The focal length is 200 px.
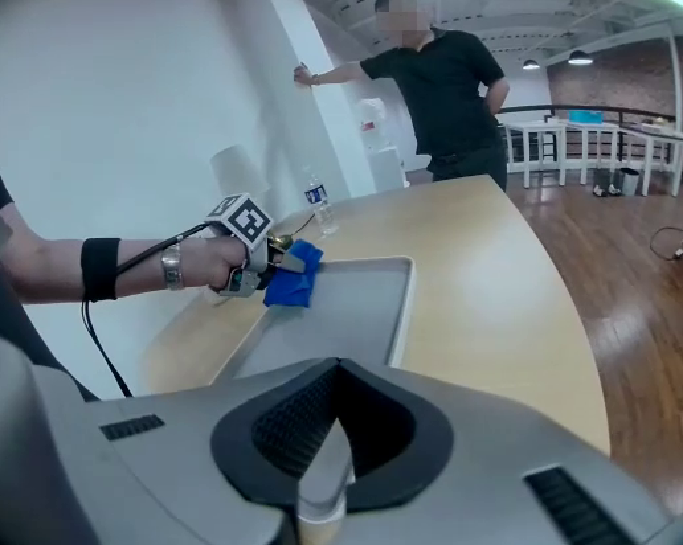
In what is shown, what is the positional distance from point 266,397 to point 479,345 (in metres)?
0.247

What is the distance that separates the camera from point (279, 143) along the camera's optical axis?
3.454ft

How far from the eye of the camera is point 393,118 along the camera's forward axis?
10.114ft

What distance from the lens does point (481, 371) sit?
0.187m

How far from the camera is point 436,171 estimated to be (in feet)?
2.749

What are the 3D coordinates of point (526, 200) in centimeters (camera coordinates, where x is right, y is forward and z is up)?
(209.5, 168.4, 79.4)

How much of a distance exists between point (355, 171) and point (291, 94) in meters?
0.666

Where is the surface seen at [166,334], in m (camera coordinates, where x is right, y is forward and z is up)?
(-0.569, 0.516, -0.207)

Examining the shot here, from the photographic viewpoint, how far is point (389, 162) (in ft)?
5.323

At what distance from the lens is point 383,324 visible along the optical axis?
28.2 cm

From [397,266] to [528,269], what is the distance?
231 mm

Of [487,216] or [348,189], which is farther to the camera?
[348,189]

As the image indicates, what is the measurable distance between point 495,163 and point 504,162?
73mm

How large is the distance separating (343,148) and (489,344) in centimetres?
135.7

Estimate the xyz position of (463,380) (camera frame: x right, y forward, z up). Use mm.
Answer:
(136, 189, -122)

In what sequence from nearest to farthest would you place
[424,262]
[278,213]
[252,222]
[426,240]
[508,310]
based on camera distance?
[508,310] < [252,222] < [424,262] < [426,240] < [278,213]

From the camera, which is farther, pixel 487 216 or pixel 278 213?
pixel 278 213

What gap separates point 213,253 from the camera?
0.265 meters

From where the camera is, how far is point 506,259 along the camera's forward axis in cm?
29.1

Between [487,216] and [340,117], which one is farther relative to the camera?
[340,117]

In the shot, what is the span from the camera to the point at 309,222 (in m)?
0.837

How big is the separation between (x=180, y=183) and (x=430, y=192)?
0.945 m

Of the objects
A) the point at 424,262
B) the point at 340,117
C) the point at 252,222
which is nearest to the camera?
the point at 252,222
